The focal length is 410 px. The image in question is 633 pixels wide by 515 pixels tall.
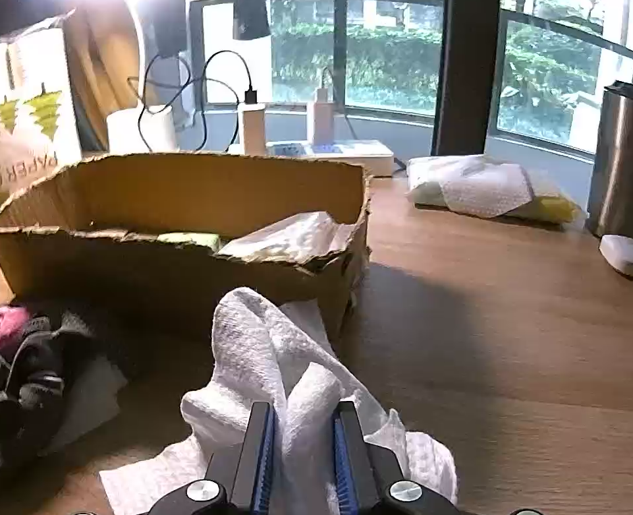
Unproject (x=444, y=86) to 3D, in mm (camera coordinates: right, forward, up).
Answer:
(178, 516, 243)

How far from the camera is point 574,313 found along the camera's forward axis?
9.60 inches

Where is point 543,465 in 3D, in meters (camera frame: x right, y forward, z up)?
(0.107, 0.148, -0.092)

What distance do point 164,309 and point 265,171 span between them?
0.13 m

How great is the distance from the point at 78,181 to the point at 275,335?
0.29m

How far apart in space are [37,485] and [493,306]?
0.927ft

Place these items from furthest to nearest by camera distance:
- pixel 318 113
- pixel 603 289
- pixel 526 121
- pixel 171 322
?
pixel 526 121 → pixel 318 113 → pixel 603 289 → pixel 171 322

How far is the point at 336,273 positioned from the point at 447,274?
0.454ft

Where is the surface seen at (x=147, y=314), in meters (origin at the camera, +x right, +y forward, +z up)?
(-0.097, 0.216, -0.031)

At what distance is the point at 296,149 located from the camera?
458mm

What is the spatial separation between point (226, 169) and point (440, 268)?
175 mm

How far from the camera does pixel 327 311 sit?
0.19m

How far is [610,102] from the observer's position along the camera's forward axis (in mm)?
311

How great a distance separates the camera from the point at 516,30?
1551 millimetres

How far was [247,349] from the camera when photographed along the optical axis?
0.13m

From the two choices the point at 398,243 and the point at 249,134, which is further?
the point at 249,134

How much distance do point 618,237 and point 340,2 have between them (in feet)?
5.51

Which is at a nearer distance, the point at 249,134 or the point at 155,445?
the point at 155,445

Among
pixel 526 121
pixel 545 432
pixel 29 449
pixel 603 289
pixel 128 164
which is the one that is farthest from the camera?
pixel 526 121

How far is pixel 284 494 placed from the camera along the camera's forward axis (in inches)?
3.89

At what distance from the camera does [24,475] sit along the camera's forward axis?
13.3 centimetres

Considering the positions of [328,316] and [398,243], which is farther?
[398,243]

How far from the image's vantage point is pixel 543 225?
0.36 metres
